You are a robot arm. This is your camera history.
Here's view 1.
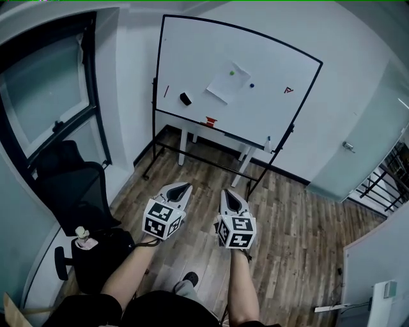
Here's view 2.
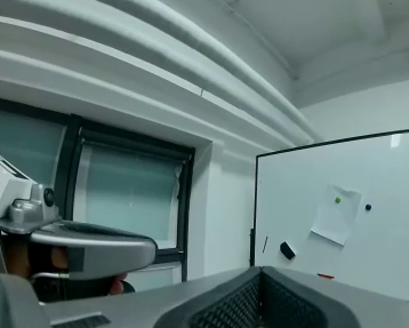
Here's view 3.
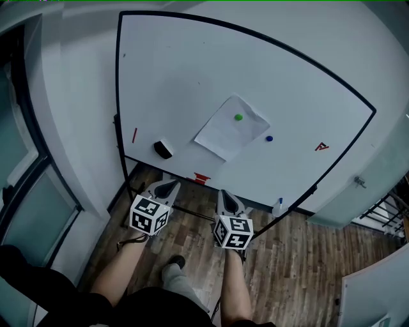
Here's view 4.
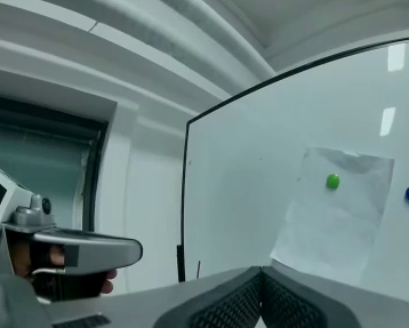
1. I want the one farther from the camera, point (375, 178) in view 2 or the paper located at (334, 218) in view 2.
The paper located at (334, 218) in view 2.
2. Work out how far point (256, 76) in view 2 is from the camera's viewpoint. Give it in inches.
36.2 inches.
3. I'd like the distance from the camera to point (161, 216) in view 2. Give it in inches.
54.8 inches.
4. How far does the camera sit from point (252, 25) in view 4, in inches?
63.3 inches.
